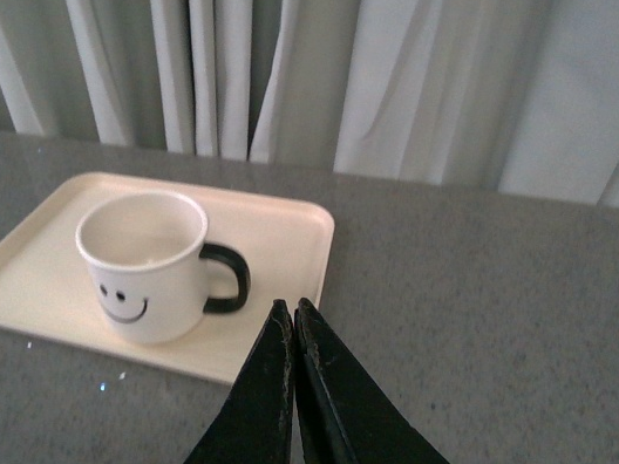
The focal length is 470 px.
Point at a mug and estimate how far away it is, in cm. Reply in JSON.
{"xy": [143, 248], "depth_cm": 39.2}
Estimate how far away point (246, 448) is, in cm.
6.1
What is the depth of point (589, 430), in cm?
30.2
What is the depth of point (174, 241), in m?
0.39
